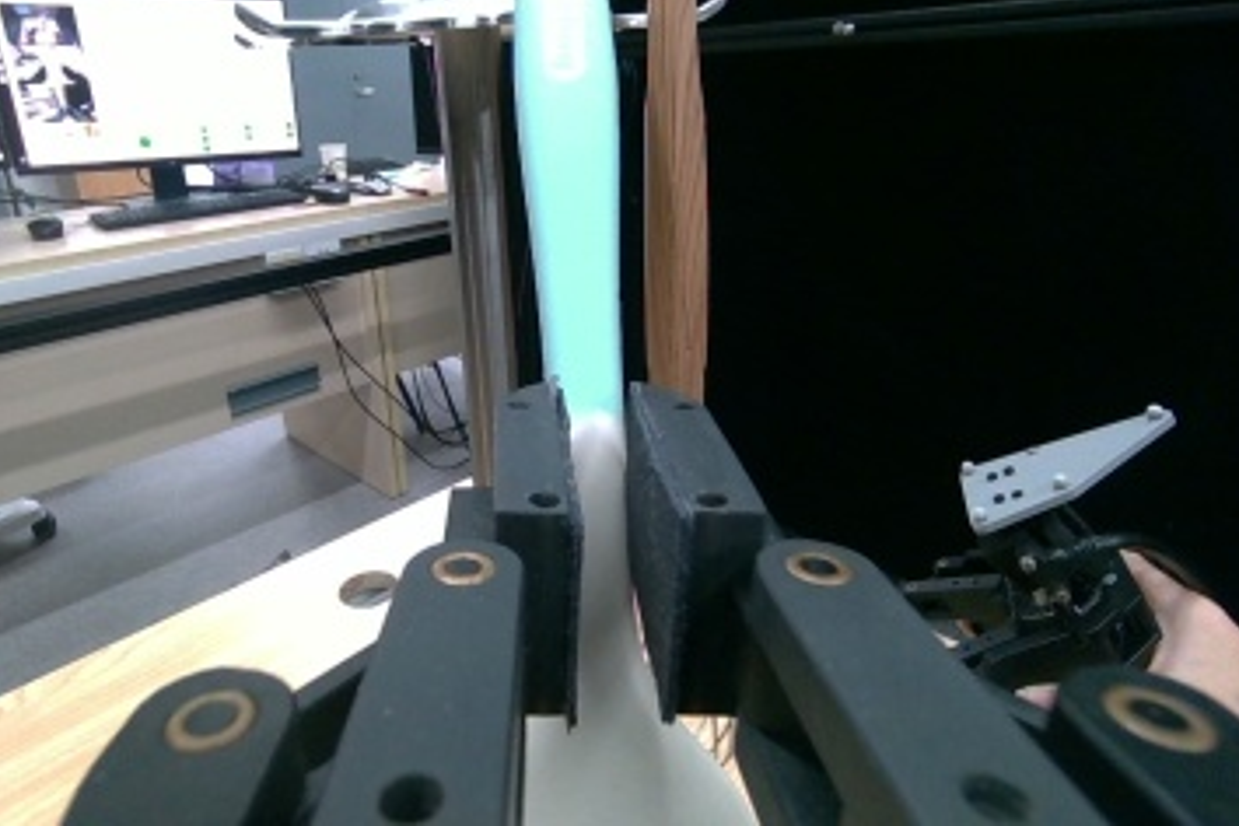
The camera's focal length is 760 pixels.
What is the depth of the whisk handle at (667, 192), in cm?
21.5
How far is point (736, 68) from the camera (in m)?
1.218
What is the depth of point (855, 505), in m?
1.273
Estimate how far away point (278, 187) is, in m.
1.838
